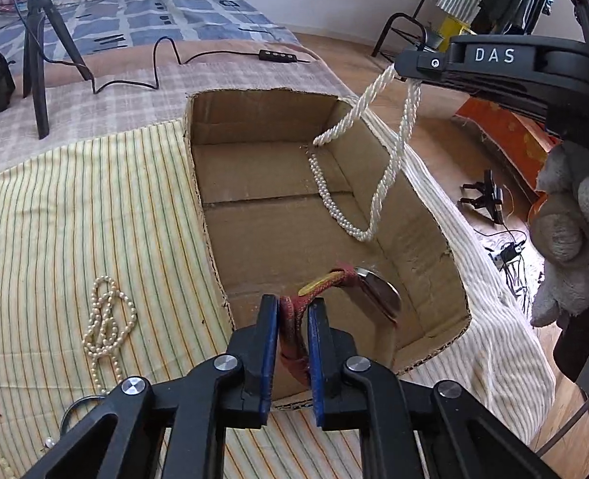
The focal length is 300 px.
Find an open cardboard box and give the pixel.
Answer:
(214, 234)

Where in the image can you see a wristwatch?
[370, 291]

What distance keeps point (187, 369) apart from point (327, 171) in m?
0.231

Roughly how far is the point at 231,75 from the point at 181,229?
28.2cm

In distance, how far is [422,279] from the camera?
0.239 meters

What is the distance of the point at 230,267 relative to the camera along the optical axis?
0.727ft

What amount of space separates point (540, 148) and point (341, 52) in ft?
4.028

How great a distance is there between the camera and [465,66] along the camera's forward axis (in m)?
0.092

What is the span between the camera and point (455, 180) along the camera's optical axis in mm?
1046

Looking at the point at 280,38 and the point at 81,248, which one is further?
the point at 280,38

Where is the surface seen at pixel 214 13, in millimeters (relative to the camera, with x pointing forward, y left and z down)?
(625, 218, -615)

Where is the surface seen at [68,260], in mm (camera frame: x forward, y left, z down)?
(184, 176, 18)

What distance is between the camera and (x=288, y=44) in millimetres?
533

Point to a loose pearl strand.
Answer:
(107,319)

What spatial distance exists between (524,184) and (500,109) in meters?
0.408

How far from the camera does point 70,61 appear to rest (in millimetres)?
325

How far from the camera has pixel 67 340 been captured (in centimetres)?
15.4

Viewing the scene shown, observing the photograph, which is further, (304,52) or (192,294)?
(304,52)

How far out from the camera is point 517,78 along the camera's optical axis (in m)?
0.071

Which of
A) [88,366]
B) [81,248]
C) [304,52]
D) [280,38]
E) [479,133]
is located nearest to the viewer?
[88,366]
